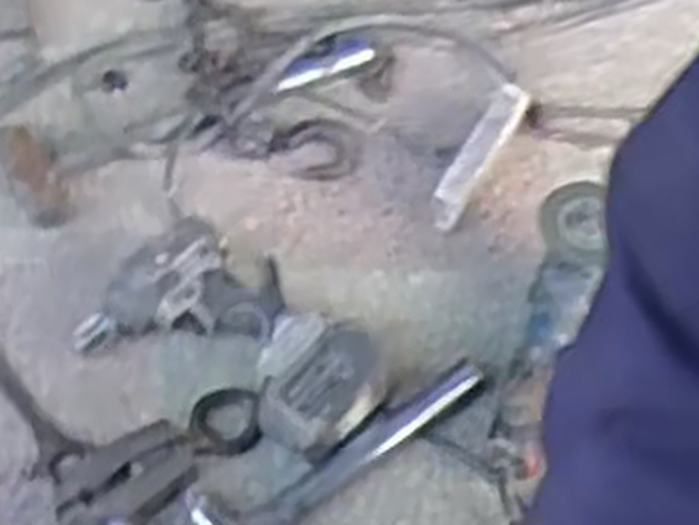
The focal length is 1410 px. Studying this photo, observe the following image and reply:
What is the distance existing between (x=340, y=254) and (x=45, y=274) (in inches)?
11.32

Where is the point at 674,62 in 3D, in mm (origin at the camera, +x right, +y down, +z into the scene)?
(354, -217, 1536)

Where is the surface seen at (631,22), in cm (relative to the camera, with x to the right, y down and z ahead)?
(31.1, -26.3, 156.0)

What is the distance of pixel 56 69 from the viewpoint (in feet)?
4.963

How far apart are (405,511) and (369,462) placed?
2.13 inches

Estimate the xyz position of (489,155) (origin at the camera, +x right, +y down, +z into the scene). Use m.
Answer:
(0.139, -0.105, 1.397)

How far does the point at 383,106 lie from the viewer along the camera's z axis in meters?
1.498

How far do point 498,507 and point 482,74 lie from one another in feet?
1.738

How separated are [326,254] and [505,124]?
221 mm

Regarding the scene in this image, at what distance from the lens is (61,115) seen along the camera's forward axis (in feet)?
4.747

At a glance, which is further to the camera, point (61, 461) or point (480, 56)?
point (480, 56)

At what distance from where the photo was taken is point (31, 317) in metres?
1.335

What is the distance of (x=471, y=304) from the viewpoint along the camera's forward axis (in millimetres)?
1364

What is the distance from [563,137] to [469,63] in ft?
0.496

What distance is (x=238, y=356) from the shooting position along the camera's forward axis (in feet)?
4.251

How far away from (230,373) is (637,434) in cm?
95.0

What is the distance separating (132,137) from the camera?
1436mm

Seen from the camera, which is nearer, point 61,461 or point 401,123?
point 61,461

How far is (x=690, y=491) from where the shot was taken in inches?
14.50

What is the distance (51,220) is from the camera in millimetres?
1406
